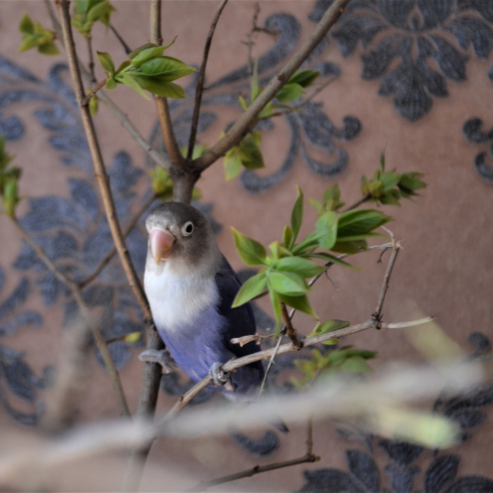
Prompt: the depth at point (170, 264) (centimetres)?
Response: Around 46.1 cm.

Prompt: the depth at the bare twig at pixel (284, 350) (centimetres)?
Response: Around 33.6 cm.

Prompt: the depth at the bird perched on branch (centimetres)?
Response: Around 46.4 cm.

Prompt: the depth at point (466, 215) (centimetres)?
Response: Around 63.3 cm.

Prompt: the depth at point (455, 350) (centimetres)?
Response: Around 63.0 cm.

